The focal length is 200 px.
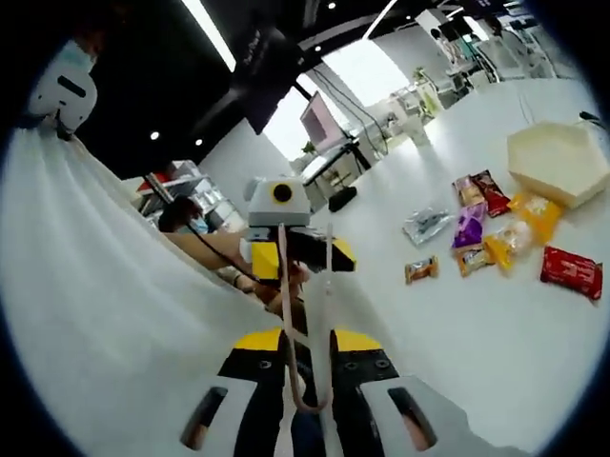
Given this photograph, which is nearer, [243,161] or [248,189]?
[248,189]

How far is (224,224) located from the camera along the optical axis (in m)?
3.027

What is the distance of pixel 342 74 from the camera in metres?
3.534

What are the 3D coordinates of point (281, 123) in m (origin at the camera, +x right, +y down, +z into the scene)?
(-0.581, -2.397, 3.776)

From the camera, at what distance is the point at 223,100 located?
294.1 cm

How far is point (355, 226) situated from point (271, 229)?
222 mm

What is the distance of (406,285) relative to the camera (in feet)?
0.706

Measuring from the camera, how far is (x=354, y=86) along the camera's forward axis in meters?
3.640

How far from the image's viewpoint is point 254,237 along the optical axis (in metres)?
0.232

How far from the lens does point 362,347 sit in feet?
0.269

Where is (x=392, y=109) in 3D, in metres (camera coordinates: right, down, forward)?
(1.935, -2.938, 3.729)

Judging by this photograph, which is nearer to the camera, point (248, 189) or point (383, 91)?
point (248, 189)

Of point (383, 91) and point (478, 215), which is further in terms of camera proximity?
point (383, 91)

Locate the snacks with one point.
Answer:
(496,242)

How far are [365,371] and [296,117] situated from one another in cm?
449.2

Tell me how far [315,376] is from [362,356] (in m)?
0.168

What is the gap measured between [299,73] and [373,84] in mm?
4567

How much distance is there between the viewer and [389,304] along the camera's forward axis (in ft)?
0.696
